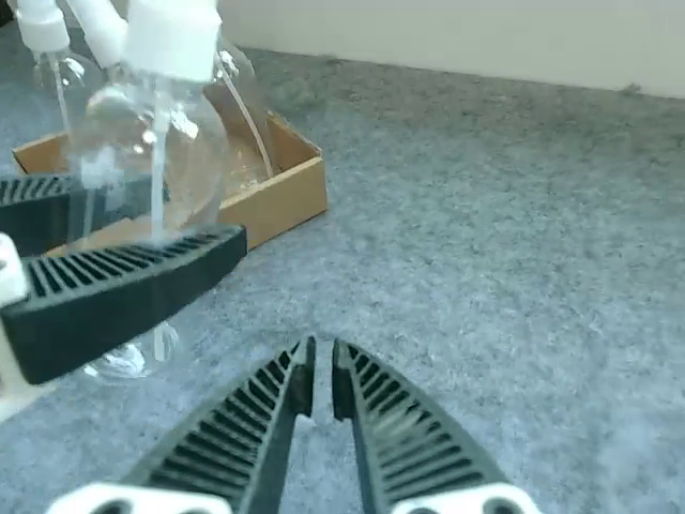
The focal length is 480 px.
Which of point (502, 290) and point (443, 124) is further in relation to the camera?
point (443, 124)

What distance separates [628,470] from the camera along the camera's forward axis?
191mm

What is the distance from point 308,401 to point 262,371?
16 millimetres

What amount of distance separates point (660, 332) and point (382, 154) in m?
0.21

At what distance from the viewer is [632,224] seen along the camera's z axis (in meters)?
0.28

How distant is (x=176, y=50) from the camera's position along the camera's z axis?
0.12 m

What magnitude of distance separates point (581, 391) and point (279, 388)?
16.4cm

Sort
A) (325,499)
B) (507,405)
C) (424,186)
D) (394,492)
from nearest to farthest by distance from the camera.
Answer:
1. (394,492)
2. (325,499)
3. (507,405)
4. (424,186)

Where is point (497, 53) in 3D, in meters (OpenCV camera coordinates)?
(0.120, -0.172, 0.407)

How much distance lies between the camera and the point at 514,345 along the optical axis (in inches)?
9.24

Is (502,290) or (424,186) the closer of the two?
(502,290)

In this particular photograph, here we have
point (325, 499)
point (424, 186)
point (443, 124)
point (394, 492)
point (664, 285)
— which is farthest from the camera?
point (443, 124)

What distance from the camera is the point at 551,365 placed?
0.741ft

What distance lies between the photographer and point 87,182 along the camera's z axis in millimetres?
131

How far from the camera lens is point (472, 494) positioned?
74mm

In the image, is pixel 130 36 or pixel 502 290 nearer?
pixel 130 36

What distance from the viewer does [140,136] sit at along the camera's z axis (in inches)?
4.97

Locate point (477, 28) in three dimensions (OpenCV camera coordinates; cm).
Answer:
(10.2, -18.9, 40.0)

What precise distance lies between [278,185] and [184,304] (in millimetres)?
154

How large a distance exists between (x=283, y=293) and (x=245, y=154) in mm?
135

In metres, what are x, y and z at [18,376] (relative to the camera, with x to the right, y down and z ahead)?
(-0.076, 0.027, 0.110)

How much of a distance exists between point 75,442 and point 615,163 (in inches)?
13.80

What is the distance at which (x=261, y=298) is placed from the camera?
0.877 ft
